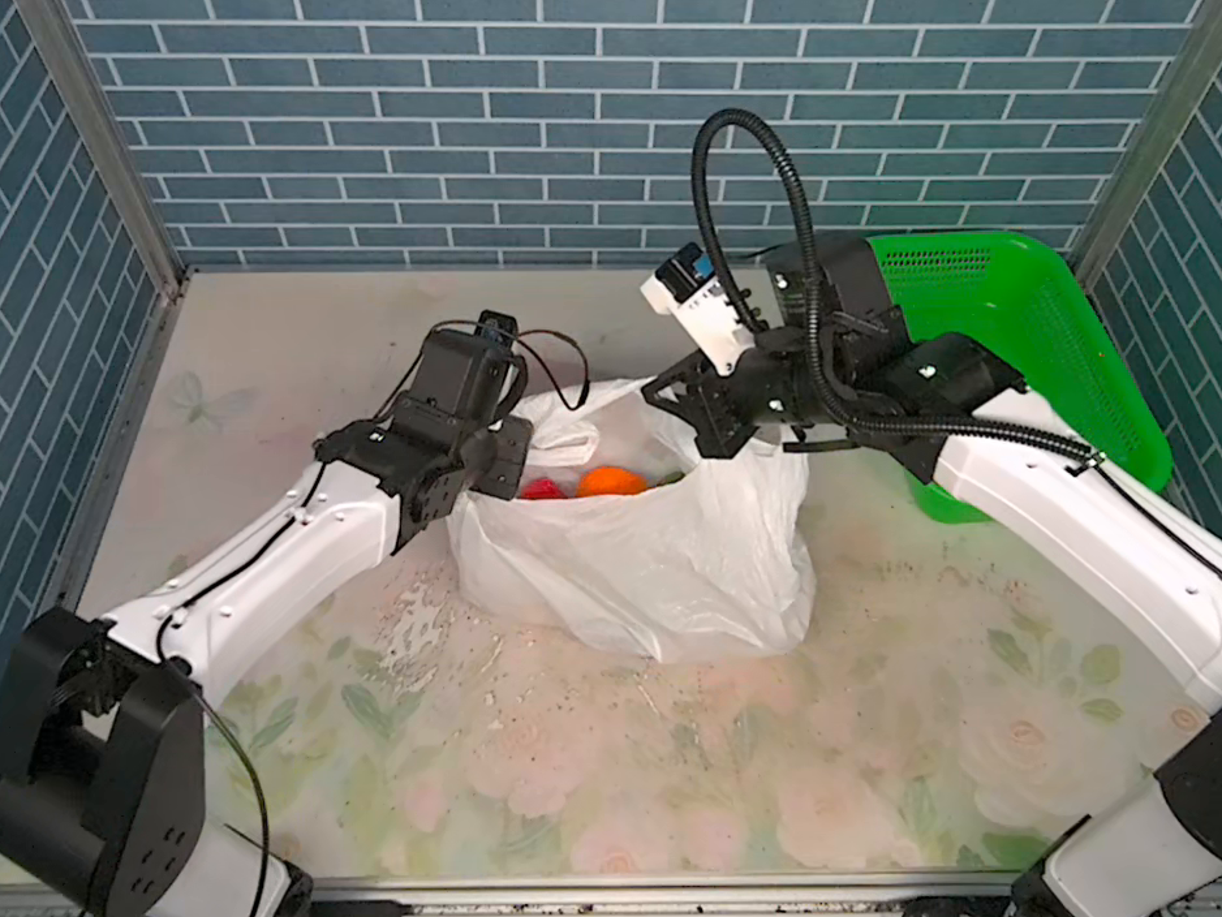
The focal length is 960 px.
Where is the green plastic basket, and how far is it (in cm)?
(1093, 390), 104.3 cm
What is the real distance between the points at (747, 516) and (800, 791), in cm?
25.6
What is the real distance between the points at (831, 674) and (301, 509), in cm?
56.7
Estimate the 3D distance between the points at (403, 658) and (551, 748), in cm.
16.6
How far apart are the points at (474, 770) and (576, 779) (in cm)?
9.1
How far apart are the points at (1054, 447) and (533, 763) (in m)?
0.551
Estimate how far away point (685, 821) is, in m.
0.819
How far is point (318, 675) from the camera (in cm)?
90.4
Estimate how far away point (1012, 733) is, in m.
0.870
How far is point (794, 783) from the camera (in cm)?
84.2
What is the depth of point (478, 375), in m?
0.682
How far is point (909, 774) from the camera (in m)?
0.848
